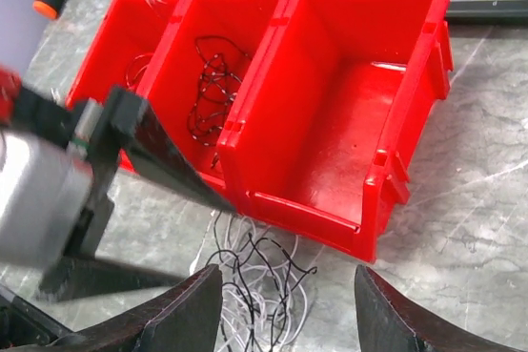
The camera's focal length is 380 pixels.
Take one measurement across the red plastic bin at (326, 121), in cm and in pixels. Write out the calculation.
Real span ≈ 13.4 cm
Edge pixels: (250, 71), (418, 135)
Span in the image = √((418 - 250)² + (135 - 71)²) = 180 px
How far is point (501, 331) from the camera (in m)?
0.238
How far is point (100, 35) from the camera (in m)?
0.391
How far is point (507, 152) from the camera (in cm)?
26.3
